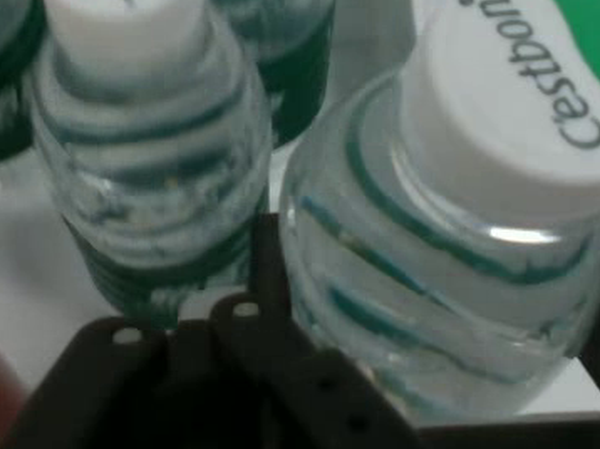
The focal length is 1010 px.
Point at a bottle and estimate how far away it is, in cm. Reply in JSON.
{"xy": [151, 109], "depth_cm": 21.9}
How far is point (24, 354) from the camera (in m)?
0.35
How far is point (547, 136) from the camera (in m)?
0.13
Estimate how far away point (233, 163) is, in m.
0.24
